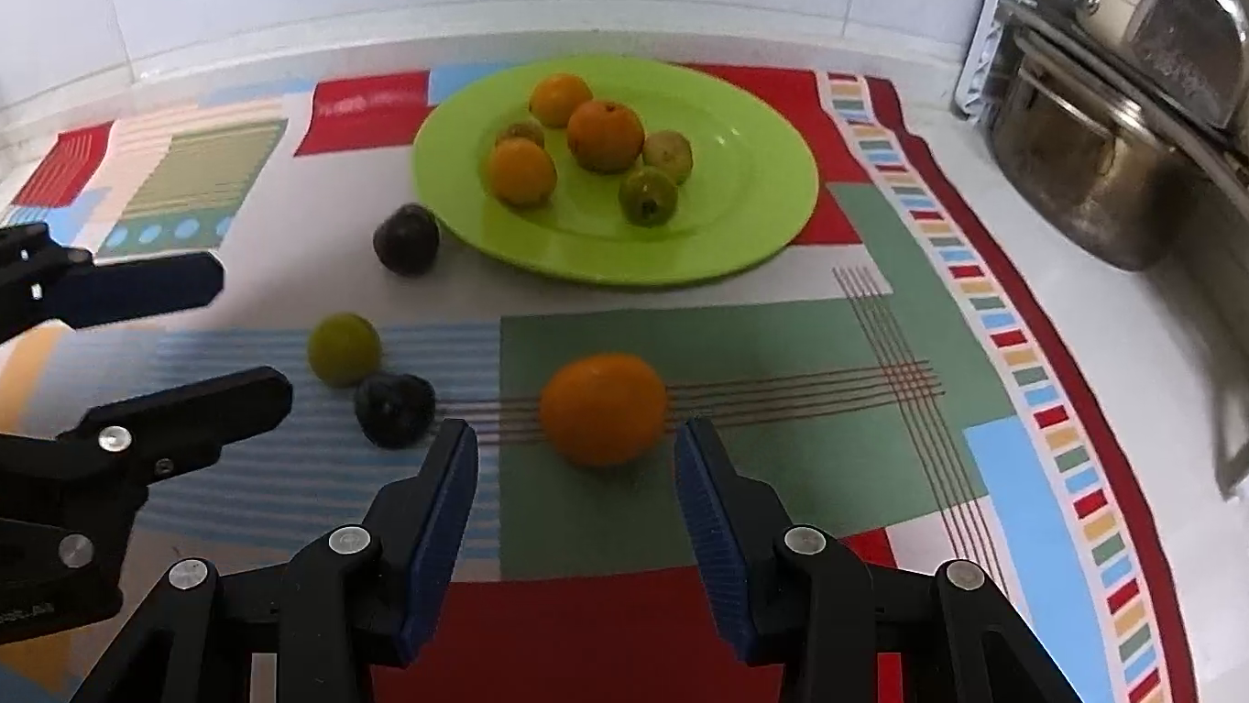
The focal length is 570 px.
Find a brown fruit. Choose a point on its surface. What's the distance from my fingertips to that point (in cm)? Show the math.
Where the fingertips would meet: pixel (580, 436), depth ~ 12.9 cm
Brown fruit: pixel (605, 132), depth ~ 27.9 cm
Forward = object depth - fingertip depth = 27.9 - 12.9 = 15.0 cm
Right of the fingertips ~ 1.4 cm
Down from the fingertips ~ -11.2 cm
Distance = sqrt(forward**2 + right**2 + down**2) = sqrt(15.0**2 + 1.4**2 + (-11.2)**2) = 18.8 cm
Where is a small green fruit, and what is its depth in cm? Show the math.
Pixel: (646, 194)
Edge pixels: (648, 167), (648, 226)
Span in the image = 226 - 167 = 59 px
Physical span ~ 2.8 cm
Depth = focal length * physical span / span in the image = 570 * 2.8 / 59 = 27.1 cm
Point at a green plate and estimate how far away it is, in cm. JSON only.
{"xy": [748, 199], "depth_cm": 27.2}
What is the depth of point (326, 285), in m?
0.240
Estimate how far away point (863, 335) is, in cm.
22.4
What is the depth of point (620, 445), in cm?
16.3
